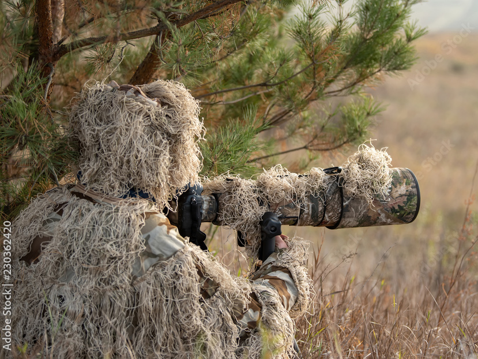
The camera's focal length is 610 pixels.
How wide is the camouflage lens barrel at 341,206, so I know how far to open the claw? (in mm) 120 mm
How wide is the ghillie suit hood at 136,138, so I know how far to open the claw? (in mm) 265 mm
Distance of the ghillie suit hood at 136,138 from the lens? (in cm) 120.8 cm
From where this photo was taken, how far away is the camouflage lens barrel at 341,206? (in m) 1.452 m
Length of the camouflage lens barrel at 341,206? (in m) 0.515 m
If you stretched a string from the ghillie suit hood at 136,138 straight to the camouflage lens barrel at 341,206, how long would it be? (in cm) 51.3 cm
